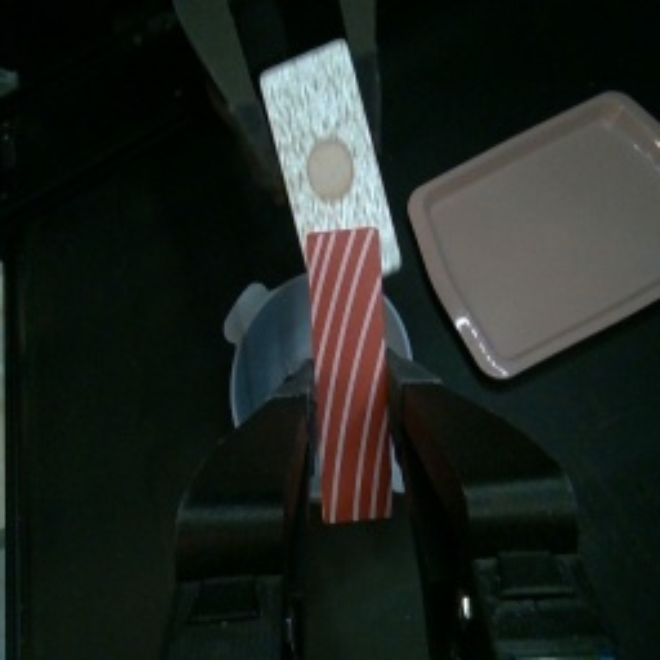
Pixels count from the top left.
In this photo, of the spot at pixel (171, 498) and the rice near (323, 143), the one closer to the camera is the rice near (323, 143).
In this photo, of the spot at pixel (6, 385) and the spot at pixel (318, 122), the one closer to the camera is the spot at pixel (318, 122).
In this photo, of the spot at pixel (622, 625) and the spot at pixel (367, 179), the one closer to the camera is the spot at pixel (367, 179).
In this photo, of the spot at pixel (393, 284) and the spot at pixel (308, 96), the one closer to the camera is the spot at pixel (308, 96).
